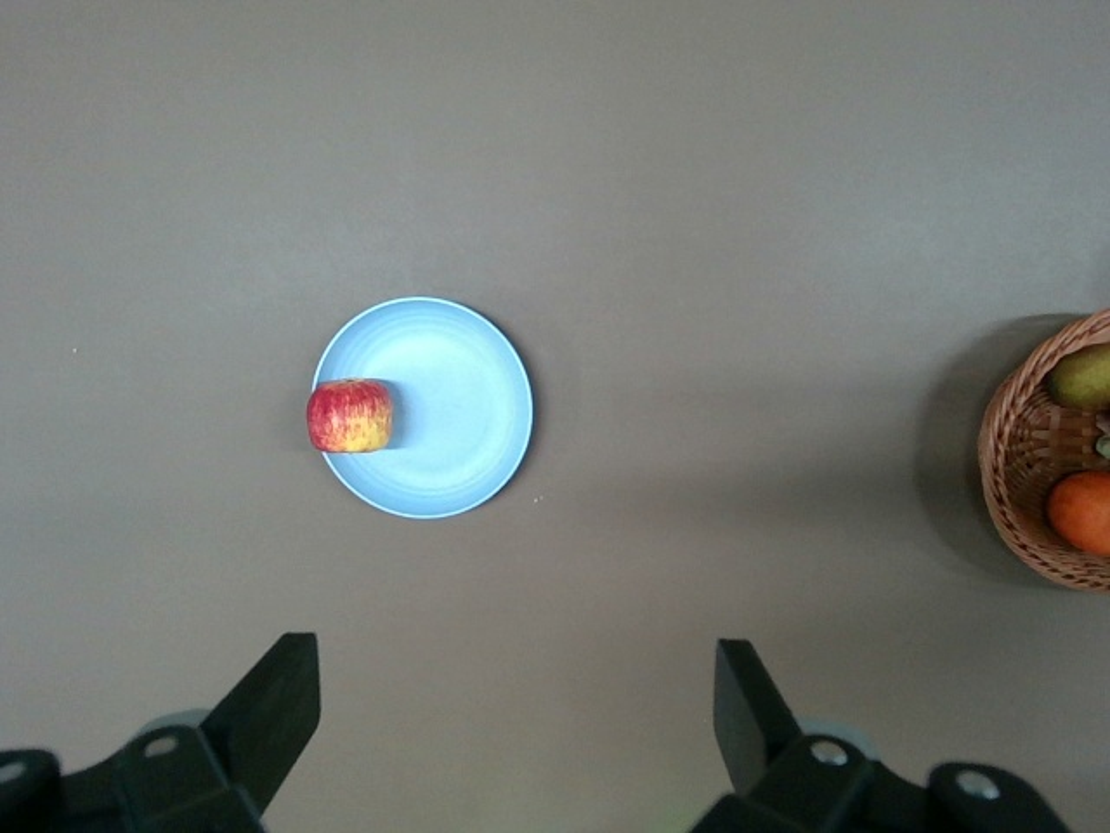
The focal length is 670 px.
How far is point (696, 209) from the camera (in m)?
0.59
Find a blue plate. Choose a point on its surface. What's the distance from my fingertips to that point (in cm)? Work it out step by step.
Where the fingertips would meet: pixel (518, 678), depth ≈ 16.4 cm
Blue plate: pixel (453, 373), depth ≈ 61.7 cm
Ahead = object depth - fingertip depth = 61.7 - 16.4 = 45.3 cm
Right of the fingertips ≈ -8.8 cm
Down from the fingertips ≈ -10.8 cm
Total distance = √(ahead² + right² + down²) = √(45.3² + (-8.8)² + (-10.8)²) = 47.4 cm
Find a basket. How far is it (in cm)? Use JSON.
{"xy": [1034, 441], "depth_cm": 59.3}
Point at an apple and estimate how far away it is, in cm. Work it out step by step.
Pixel: (349, 415)
Opposite edges: (307, 415), (391, 415)
Apparent span = 391 - 307 = 84 px
Actual span ≈ 6.8 cm
Distance = focal length · actual span / apparent span = 670 · 6.8 / 84 = 54.2 cm
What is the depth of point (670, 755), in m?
0.67
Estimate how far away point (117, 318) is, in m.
0.62
